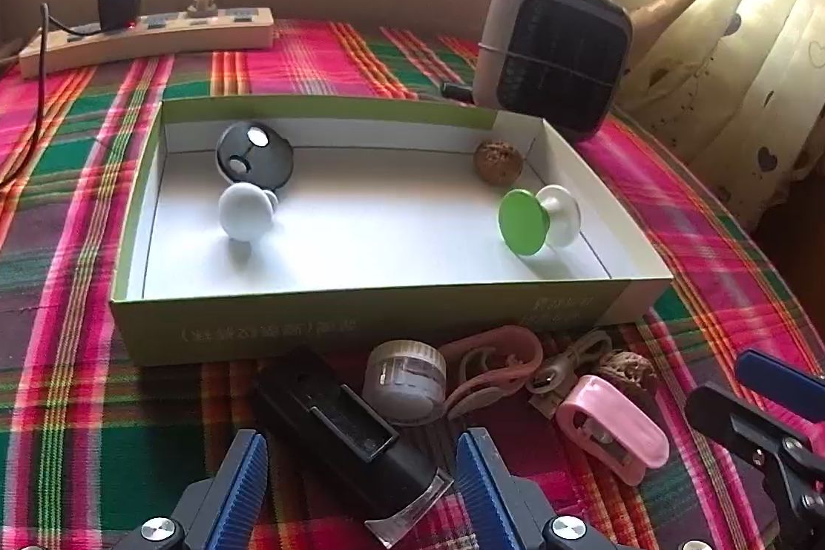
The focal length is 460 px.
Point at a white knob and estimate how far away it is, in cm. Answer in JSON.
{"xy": [246, 212], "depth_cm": 18.1}
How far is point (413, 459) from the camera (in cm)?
12.7
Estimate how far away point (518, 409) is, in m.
0.17
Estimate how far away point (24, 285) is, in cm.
16.2
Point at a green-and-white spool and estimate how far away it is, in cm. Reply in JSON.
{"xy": [536, 220], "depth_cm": 20.5}
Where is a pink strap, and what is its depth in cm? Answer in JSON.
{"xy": [491, 364], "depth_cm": 16.0}
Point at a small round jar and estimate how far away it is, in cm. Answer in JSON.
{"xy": [406, 379], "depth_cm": 13.8}
